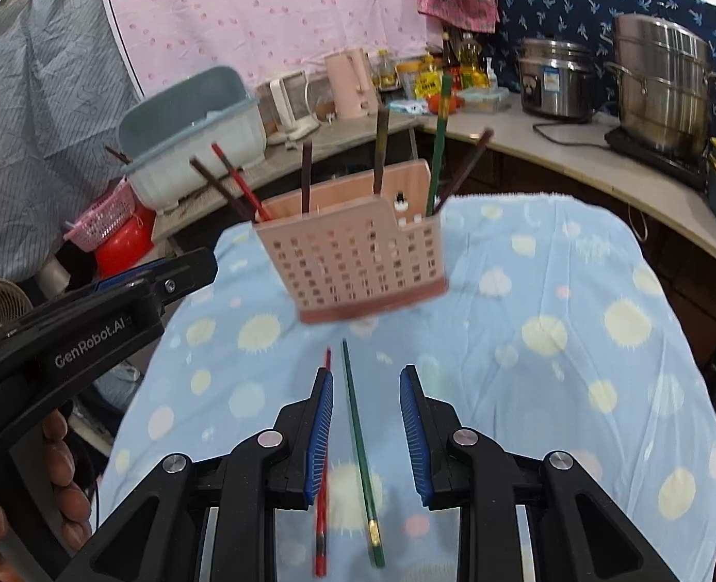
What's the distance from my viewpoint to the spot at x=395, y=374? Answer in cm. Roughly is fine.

Roughly 31 cm.

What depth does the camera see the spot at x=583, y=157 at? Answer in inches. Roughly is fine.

21 in.

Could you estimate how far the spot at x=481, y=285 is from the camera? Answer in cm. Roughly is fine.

Estimated at 37 cm.

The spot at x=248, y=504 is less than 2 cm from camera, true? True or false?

false

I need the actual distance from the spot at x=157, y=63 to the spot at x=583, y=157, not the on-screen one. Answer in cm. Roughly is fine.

About 120 cm, straight-line.

